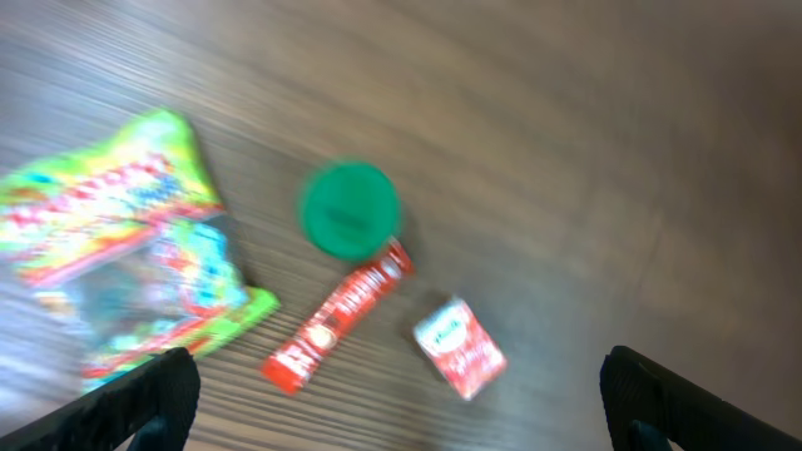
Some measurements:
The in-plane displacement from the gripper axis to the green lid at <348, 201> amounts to 3.5 cm to the left and 3.1 cm down.
